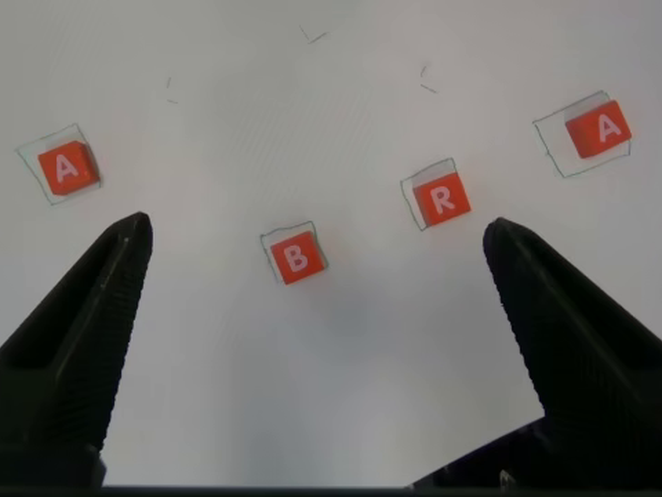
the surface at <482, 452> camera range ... 35.6 cm.
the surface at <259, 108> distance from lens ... 31.7 cm.
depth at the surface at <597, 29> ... 34.2 cm.
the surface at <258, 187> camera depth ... 32.0 cm.
